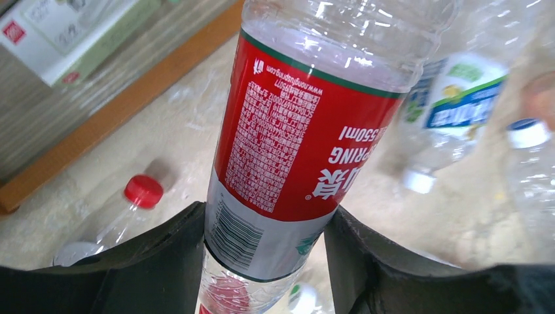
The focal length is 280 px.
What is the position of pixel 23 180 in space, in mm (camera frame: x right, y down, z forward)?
(-238, 19, 257)

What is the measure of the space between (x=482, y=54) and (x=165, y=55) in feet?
0.946

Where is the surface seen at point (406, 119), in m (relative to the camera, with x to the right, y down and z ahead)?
(0.127, -0.041, 0.286)

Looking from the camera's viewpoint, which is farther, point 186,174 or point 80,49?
point 186,174

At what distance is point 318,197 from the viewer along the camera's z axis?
98mm

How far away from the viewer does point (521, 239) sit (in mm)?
359

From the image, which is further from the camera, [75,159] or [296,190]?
[75,159]

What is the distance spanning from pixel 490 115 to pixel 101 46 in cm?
40.4

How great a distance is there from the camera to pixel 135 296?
70 millimetres

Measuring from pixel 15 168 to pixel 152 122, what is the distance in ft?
0.443

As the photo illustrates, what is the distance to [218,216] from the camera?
11.3 cm

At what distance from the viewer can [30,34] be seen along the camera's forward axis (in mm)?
211

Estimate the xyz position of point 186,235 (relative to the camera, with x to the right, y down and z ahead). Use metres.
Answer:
(-0.036, 0.029, 0.106)

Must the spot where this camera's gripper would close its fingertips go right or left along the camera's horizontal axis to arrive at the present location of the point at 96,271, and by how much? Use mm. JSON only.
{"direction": "left", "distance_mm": 32}

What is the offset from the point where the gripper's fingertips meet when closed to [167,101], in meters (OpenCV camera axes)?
(-0.107, -0.082, 0.133)

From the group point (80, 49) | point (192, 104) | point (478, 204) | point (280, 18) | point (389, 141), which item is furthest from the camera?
point (478, 204)

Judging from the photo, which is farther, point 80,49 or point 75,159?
point 75,159

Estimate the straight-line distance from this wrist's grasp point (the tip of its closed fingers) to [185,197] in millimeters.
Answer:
180

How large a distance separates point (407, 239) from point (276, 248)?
0.930 ft

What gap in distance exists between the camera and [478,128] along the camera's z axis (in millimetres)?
256

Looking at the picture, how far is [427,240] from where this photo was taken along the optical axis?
34.3cm

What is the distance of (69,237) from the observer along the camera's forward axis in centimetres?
29.4

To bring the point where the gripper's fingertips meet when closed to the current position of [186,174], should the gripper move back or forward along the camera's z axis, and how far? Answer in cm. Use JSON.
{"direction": "forward", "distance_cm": 14.8}

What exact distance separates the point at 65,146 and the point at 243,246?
0.780 ft

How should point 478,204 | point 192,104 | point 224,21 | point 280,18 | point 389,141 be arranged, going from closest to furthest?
1. point 280,18
2. point 224,21
3. point 192,104
4. point 389,141
5. point 478,204

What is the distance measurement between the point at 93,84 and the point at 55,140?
0.067 meters

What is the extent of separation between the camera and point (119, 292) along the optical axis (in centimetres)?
6.3
